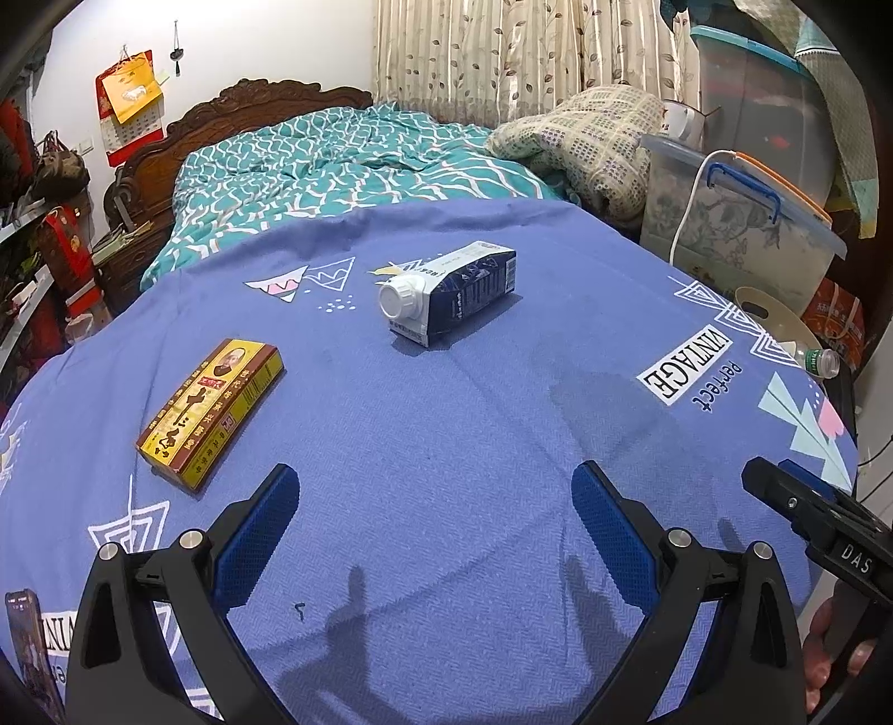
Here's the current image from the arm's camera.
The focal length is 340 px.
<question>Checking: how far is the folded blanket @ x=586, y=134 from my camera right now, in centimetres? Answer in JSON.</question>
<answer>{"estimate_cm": 55.0}</answer>
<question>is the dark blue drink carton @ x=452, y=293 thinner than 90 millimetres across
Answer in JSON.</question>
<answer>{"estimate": true}</answer>
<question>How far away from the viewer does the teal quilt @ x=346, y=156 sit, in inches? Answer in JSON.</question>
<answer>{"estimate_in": 42.4}</answer>
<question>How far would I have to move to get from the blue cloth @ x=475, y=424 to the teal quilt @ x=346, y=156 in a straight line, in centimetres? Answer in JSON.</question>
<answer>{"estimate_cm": 127.6}</answer>
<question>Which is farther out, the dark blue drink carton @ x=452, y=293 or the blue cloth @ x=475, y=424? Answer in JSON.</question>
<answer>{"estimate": "dark blue drink carton"}</answer>
